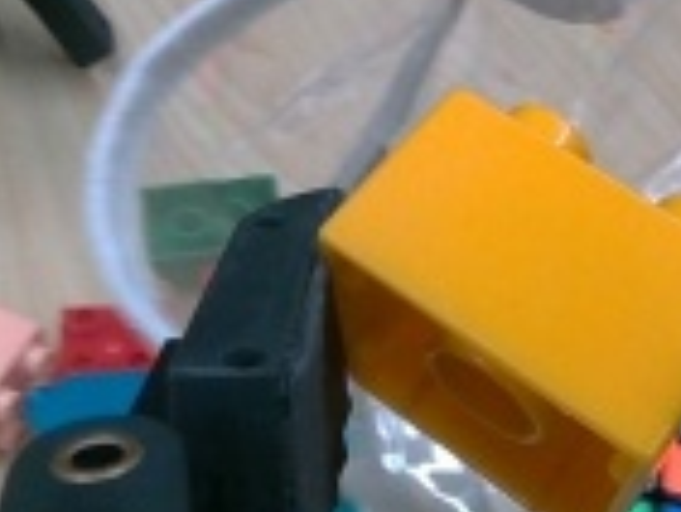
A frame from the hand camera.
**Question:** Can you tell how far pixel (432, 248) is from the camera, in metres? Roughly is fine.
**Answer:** Looks like 0.09 metres.

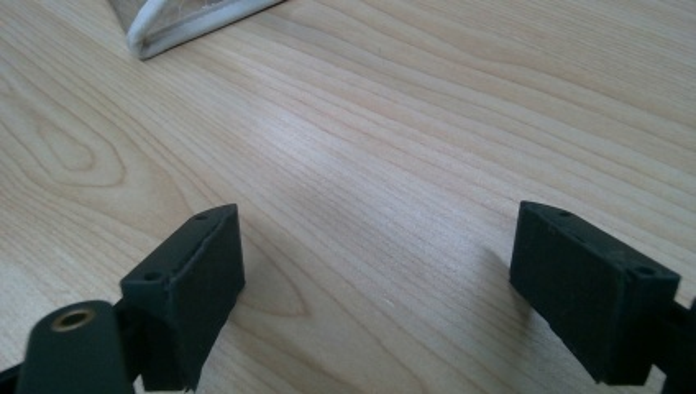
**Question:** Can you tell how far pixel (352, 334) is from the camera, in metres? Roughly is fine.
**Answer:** Looks like 0.10 metres.

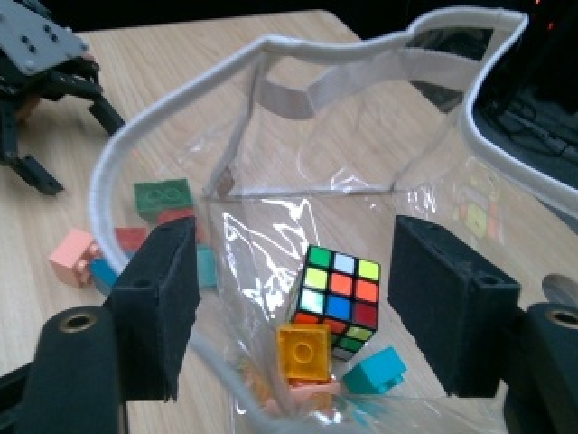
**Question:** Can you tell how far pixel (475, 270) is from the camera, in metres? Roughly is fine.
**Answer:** Looks like 0.08 metres.

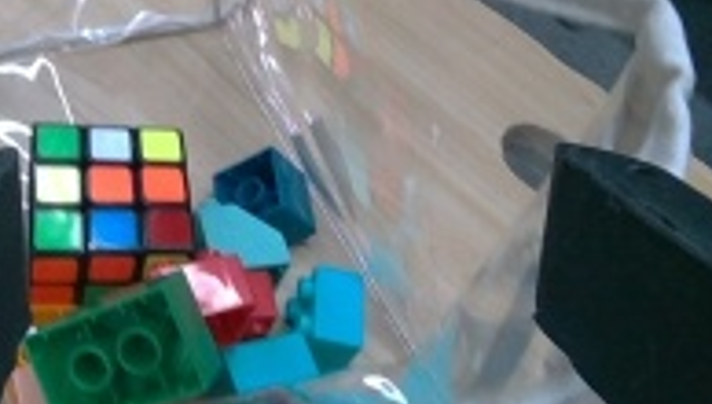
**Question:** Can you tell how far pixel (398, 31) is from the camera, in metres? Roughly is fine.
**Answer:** Looks like 0.47 metres.

